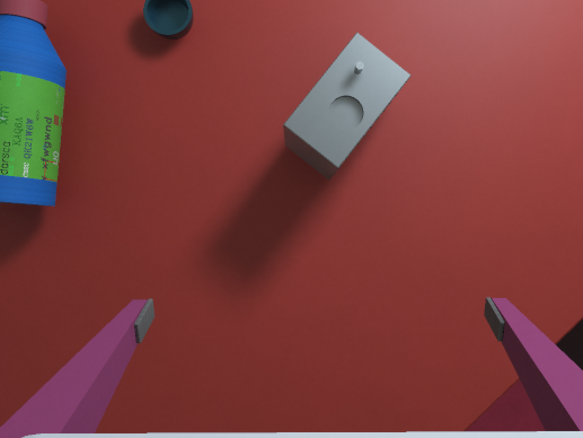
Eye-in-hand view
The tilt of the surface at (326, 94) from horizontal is 0 degrees.
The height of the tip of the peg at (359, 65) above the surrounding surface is 0.010 meters.
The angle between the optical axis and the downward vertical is 1 degree.
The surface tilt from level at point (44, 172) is 71 degrees.
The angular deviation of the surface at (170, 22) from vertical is 90 degrees.
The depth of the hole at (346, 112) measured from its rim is 0.003 meters.
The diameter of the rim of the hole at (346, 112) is 0.019 meters.
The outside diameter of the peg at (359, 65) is 0.004 meters.
